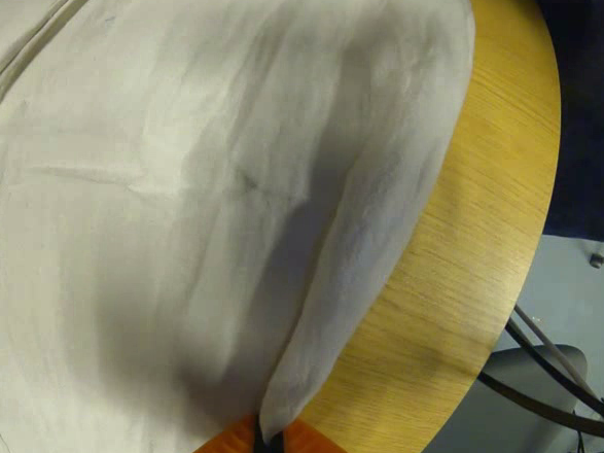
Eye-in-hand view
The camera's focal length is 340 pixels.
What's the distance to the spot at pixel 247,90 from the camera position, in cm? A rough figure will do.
It's roughly 11 cm from the lens.
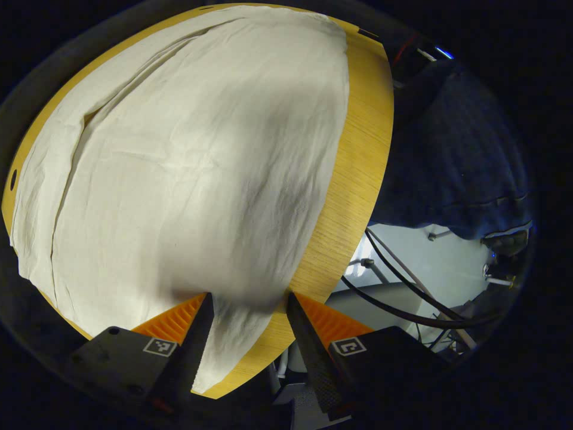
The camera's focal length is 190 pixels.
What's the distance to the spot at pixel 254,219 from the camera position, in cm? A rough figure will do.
It's roughly 12 cm from the lens.
